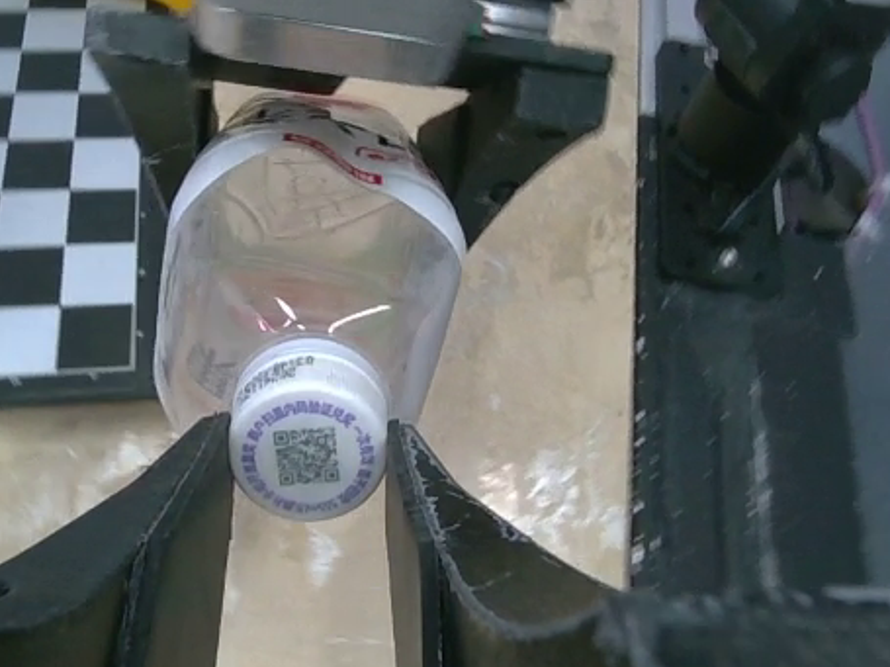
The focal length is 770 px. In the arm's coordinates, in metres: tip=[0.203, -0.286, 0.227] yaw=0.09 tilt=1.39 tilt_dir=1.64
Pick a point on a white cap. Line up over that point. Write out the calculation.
White cap: at (308, 433)
Spot straight below the gripper: (306, 437)
Error right in the image ≈ 0.000 m
Error up in the image ≈ -0.004 m
Image right, in the arm's axes = (cos(yaw), sin(yaw)) = (cos(0.09), sin(0.09)) = (0.996, 0.090)
Image up, in the arm's axes = (-sin(yaw), cos(yaw)) = (-0.090, 0.996)
Move = error right * image right + error up * image up = 0.000 * (0.996, 0.090) + (-0.004) * (-0.090, 0.996) = (0.000, -0.004) m
Target = tip + move = (0.203, -0.286) + (0.000, -0.004) = (0.203, -0.290) m
Distance to move = sqrt(0.000^2 + (-0.004)^2) = 0.004 m
Lined up before the move (within 0.02 m)? 0.004 < 0.02, so yes
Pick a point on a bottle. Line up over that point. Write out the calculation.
Bottle: at (317, 247)
Spot straight below the gripper: (306, 437)
Error right in the image ≈ 0.002 m
Error up in the image ≈ 0.046 m
Image right, in the arm's axes = (cos(yaw), sin(yaw)) = (cos(0.09), sin(0.09)) = (0.996, 0.090)
Image up, in the arm's axes = (-sin(yaw), cos(yaw)) = (-0.090, 0.996)
Move = error right * image right + error up * image up = 0.002 * (0.996, 0.090) + 0.046 * (-0.090, 0.996) = (-0.002, 0.046) m
Target = tip + move = (0.203, -0.286) + (-0.002, 0.046) = (0.201, -0.240) m
Distance to move = sqrt((-0.002)^2 + 0.046^2) = 0.046 m
Lined up before the move (within 0.02 m)? 0.046 >= 0.02, so no
